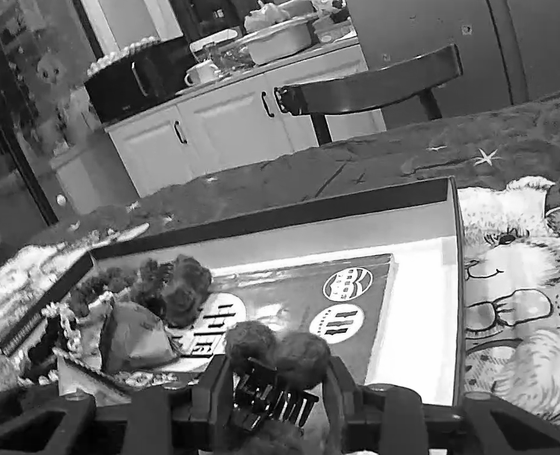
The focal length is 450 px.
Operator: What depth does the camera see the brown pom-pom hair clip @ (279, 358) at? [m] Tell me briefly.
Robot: Approximately 0.137 m.
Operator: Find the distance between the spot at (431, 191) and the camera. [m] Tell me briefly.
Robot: Maybe 0.266 m.
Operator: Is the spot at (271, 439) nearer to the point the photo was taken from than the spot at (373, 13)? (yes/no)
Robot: Yes
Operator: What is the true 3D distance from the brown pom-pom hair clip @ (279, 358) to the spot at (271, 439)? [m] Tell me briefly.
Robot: That's roughly 0.028 m.
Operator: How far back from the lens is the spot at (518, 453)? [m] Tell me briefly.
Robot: It's roughly 0.059 m from the lens.
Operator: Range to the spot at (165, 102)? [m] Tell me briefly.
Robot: 1.954 m.
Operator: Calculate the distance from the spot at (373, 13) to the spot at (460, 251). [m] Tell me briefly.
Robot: Around 1.171 m, point to point.
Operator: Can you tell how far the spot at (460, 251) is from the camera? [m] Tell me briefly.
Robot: About 0.200 m.
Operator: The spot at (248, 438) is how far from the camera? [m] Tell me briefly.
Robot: The spot at (248, 438) sits about 0.118 m away.
